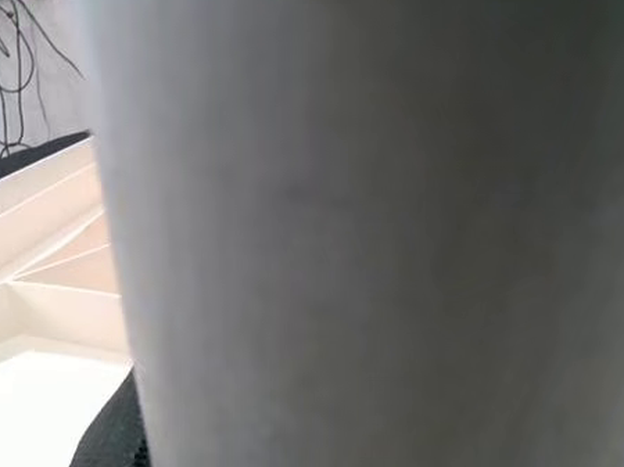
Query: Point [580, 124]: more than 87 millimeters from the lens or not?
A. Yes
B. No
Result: B. No
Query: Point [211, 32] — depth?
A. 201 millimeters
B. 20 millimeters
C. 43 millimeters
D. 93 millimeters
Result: C. 43 millimeters
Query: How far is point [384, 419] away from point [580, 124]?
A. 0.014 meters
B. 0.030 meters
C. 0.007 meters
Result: B. 0.030 meters
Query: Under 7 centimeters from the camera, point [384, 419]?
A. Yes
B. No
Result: A. Yes
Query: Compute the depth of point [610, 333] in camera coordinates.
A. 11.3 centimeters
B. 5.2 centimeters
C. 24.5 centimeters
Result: B. 5.2 centimeters
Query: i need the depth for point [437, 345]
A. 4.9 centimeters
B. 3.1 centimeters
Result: A. 4.9 centimeters
